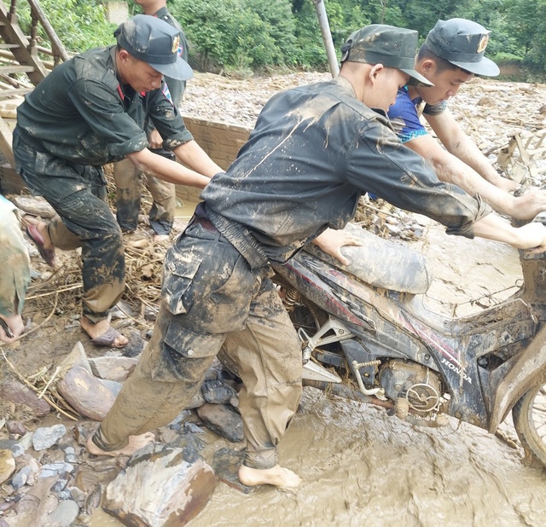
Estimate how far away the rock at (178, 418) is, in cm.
297.1
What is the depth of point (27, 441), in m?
2.662
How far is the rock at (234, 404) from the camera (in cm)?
302.3
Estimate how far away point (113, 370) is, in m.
3.148
